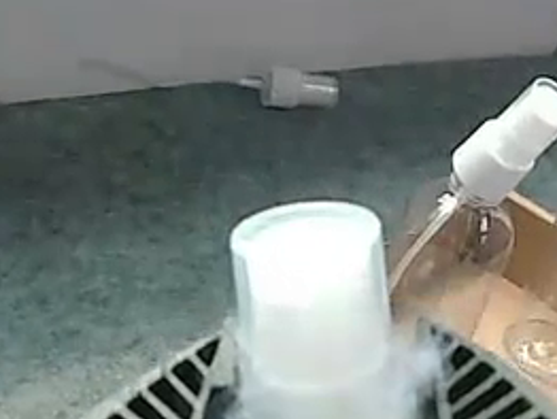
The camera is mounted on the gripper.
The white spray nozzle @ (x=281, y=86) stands 1.9 cm high.
